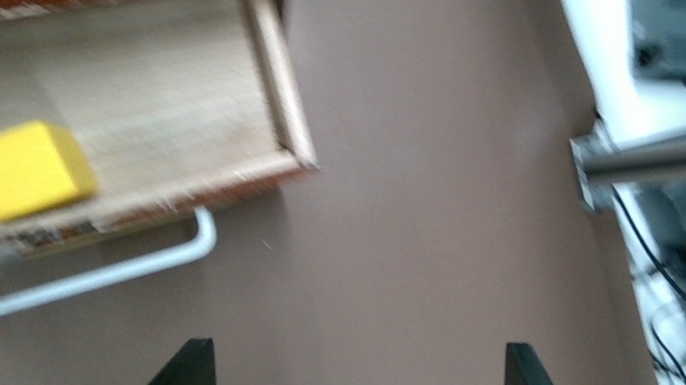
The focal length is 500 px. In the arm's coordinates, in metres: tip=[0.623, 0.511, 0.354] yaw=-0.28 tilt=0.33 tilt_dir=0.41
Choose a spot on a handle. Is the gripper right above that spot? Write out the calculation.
Handle: at (114, 273)
Spot straight below the gripper: (294, 267)
Error right in the picture ≈ -0.130 m
Error up in the picture ≈ 0.011 m
Picture right, in the arm's axes = (cos(yaw), sin(yaw)) = (cos(-0.28), sin(-0.28)) = (0.961, -0.276)
Picture up, in the arm's axes = (-sin(yaw), cos(yaw)) = (0.276, 0.961)
Move = error right × picture right + error up × picture up = -0.130 × (0.961, -0.276) + 0.011 × (0.276, 0.961) = (-0.122, 0.046) m
Goal = tip + move = (0.623, 0.511) + (-0.122, 0.046) = (0.501, 0.557) m
Distance to move = √((-0.122)² + 0.046²) = 0.130 m
Lined up (within 0.02 m)? 0.130 ≥ 0.02, so no
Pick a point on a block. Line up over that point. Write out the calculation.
Block: at (33, 172)
Spot straight below the gripper: (294, 267)
Error right in the picture ≈ -0.172 m
Error up in the picture ≈ 0.077 m
Picture right, in the arm's axes = (cos(yaw), sin(yaw)) = (cos(-0.28), sin(-0.28)) = (0.961, -0.276)
Picture up, in the arm's axes = (-sin(yaw), cos(yaw)) = (0.276, 0.961)
Move = error right × picture right + error up × picture up = -0.172 × (0.961, -0.276) + 0.077 × (0.276, 0.961) = (-0.144, 0.121) m
Goal = tip + move = (0.623, 0.511) + (-0.144, 0.121) = (0.479, 0.632) m
Distance to move = √((-0.144)² + 0.121²) = 0.188 m
Lined up already (within 0.02 m)? 0.188 ≥ 0.02, so no
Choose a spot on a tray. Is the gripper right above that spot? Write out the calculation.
Tray: at (164, 96)
Spot straight below the gripper: (294, 267)
Error right in the picture ≈ -0.105 m
Error up in the picture ≈ 0.140 m
Picture right, in the arm's axes = (cos(yaw), sin(yaw)) = (cos(-0.28), sin(-0.28)) = (0.961, -0.276)
Picture up, in the arm's axes = (-sin(yaw), cos(yaw)) = (0.276, 0.961)
Move = error right × picture right + error up × picture up = -0.105 × (0.961, -0.276) + 0.140 × (0.276, 0.961) = (-0.062, 0.164) m
Goal = tip + move = (0.623, 0.511) + (-0.062, 0.164) = (0.561, 0.675) m
Distance to move = √((-0.062)² + 0.164²) = 0.175 m
Lined up (within 0.02 m)? 0.175 ≥ 0.02, so no
